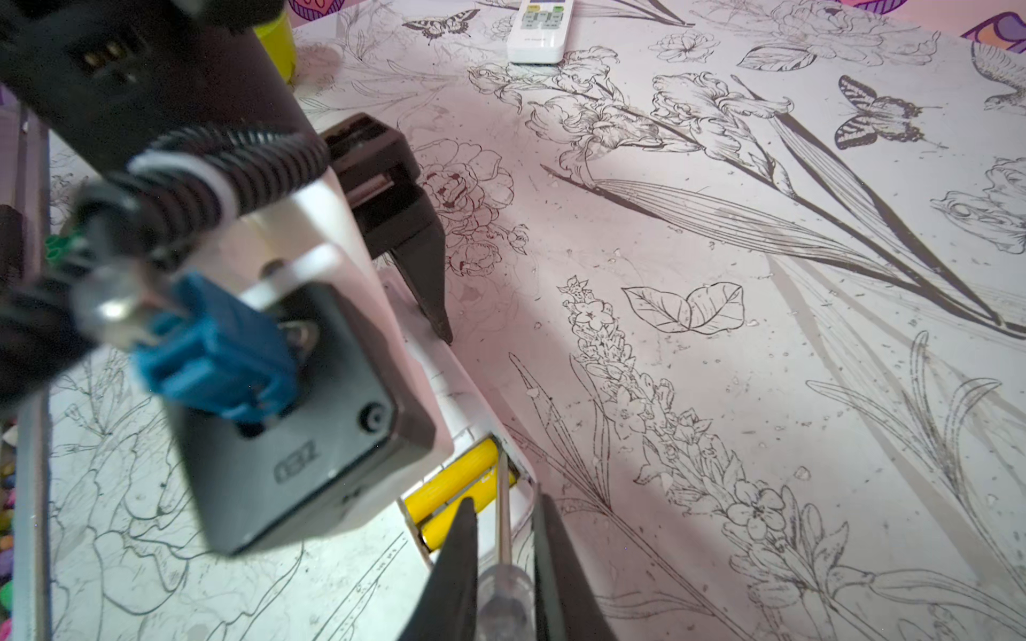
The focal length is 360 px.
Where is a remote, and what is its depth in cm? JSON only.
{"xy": [536, 43], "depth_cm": 33.7}
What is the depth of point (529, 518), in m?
0.15
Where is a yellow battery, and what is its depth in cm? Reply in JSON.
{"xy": [479, 459], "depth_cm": 15.5}
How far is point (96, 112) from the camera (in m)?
0.09
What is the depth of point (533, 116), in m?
0.31
